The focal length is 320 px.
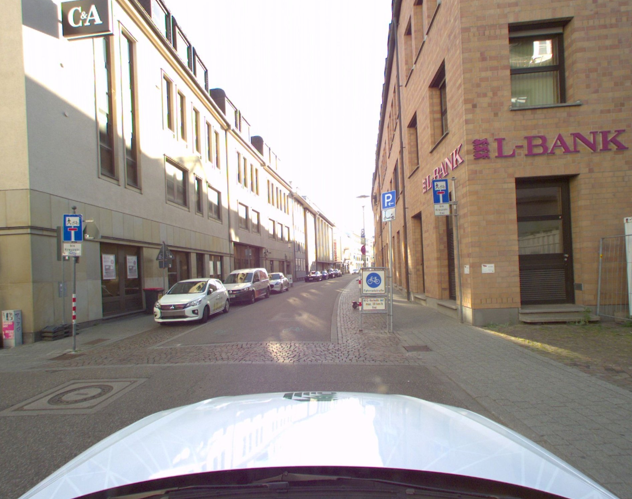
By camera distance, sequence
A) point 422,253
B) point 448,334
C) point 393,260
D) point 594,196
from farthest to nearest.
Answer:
point 393,260 → point 422,253 → point 594,196 → point 448,334

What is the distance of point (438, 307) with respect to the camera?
10.6 m

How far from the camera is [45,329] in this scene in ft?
27.3

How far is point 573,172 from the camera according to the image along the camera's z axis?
8155 mm

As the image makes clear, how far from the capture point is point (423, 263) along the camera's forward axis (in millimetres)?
13644

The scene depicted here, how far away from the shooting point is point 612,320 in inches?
312

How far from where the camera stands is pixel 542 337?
6484 mm

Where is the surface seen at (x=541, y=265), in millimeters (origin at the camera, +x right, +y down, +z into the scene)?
(5708, 413, 8422)

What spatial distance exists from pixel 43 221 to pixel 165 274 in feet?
20.6

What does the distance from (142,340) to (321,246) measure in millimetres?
55618

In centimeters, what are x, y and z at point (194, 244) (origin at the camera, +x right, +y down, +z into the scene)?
(-674, -25, 1771)

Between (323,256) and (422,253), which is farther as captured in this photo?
(323,256)

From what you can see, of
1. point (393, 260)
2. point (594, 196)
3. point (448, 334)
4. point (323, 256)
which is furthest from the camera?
point (323, 256)

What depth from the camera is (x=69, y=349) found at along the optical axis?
289 inches

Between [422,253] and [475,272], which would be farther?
[422,253]

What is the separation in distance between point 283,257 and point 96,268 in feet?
91.8

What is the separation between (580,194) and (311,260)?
47.5 meters

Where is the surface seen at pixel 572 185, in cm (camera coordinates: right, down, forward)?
(635, -154, 838)

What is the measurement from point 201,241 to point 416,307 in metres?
12.5

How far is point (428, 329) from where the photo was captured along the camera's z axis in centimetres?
812

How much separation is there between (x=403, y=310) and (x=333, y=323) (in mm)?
3224

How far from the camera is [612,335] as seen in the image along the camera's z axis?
648 cm

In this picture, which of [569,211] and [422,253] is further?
[422,253]
